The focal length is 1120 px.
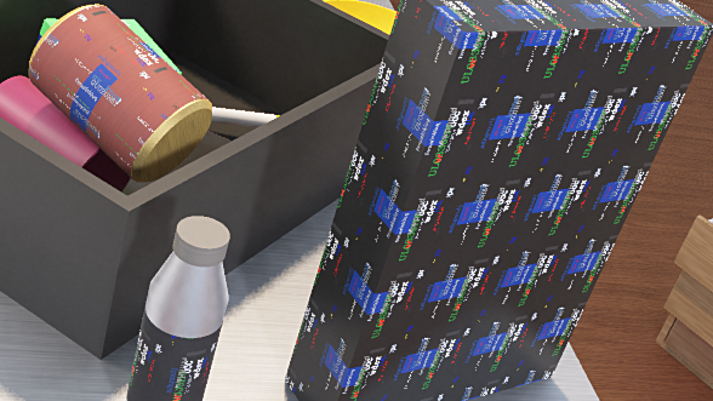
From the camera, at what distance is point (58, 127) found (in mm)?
793

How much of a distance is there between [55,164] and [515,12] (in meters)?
0.294

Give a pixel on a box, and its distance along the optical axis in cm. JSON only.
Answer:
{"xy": [486, 190], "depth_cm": 65.6}

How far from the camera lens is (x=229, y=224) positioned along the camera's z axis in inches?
31.43

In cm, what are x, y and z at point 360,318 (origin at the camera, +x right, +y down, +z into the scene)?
(0.3, 7.0, 67.3)

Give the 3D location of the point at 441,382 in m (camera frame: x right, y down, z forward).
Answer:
(0.058, 0.122, 0.757)

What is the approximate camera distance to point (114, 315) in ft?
2.351

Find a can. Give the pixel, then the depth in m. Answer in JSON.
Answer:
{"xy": [119, 92], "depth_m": 0.731}

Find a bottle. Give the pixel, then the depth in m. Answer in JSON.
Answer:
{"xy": [178, 334], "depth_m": 0.639}

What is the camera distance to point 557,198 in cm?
69.9

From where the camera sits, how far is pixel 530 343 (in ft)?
2.588

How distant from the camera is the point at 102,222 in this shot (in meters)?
0.682

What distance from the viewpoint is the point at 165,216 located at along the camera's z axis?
0.709 metres

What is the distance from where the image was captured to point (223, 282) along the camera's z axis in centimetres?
64.3

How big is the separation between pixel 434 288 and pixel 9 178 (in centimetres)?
27.8

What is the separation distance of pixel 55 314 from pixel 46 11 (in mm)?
290
